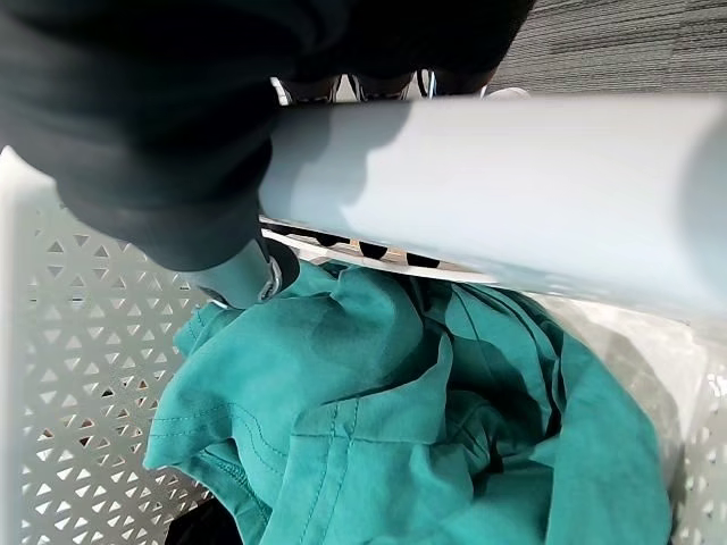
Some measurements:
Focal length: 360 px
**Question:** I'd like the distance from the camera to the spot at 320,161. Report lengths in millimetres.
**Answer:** The depth is 76 millimetres.

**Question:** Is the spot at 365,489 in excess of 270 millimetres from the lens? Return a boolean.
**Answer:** false

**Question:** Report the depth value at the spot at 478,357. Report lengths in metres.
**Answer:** Around 0.160 metres.

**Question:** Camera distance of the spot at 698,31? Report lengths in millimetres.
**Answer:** It's about 510 millimetres away.

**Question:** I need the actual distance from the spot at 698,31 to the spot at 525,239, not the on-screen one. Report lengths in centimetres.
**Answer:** Looks like 75.0 centimetres.

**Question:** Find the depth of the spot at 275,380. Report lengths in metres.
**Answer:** Maybe 0.148 metres.

